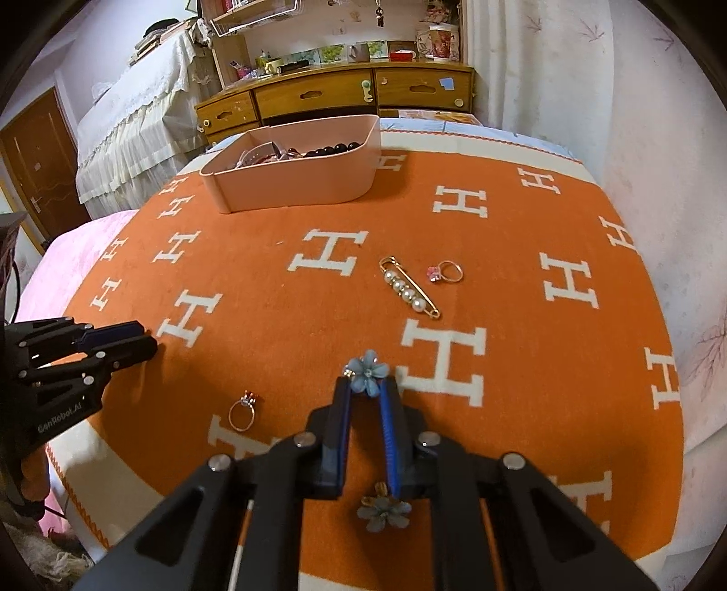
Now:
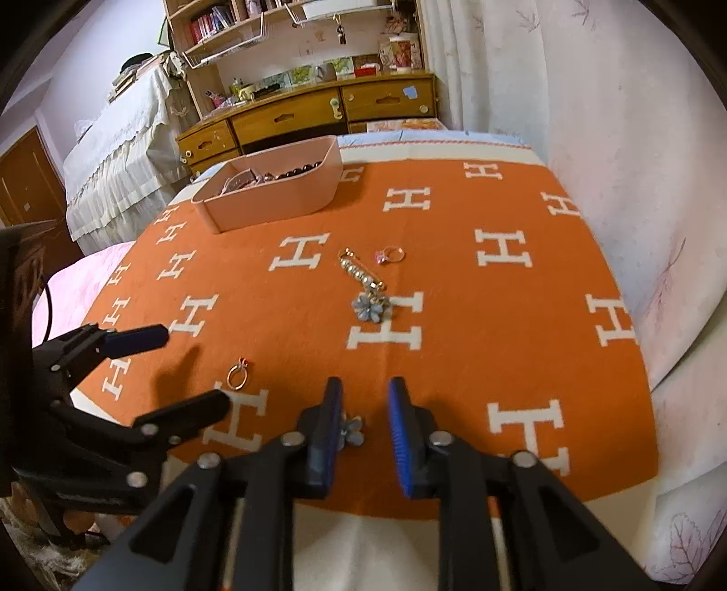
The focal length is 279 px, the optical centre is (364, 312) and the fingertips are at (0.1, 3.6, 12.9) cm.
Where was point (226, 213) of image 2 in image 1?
[239, 190]
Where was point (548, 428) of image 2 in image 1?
[598, 500]
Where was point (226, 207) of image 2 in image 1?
[240, 183]
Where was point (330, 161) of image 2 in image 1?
[370, 142]
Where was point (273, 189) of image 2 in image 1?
[299, 167]
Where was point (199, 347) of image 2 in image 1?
[192, 363]
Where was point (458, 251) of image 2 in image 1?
[523, 278]
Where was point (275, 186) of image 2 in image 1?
[302, 164]
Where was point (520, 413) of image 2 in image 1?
[576, 486]
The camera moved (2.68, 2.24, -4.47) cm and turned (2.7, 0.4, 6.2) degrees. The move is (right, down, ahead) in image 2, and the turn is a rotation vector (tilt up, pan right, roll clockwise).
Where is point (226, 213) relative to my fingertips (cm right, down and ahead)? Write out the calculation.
Same point in image 1: (239, 190)
Lens distortion: too large to triangulate
Depth by eye ≈ 27.2 cm
Right of the camera ≈ -15.7 cm
Down from the camera ≈ -11.2 cm
Offset = (right, down, depth) - fingertips = (-15.7, -11.2, 27.2) - (0.1, 3.6, 12.9) = (-15.8, -14.8, 14.3) cm
Between the fingers? no
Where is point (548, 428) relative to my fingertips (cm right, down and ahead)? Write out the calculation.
Same point in image 1: (598, 500)
Lens distortion: too large to triangulate
Depth by eye ≈ 11.8 cm
Right of the camera ≈ 10.0 cm
Down from the camera ≈ 6.3 cm
Offset = (right, down, depth) - fingertips = (10.0, 6.3, 11.8) - (0.1, 3.6, 12.9) = (9.9, 2.7, -1.1) cm
Between the fingers? no
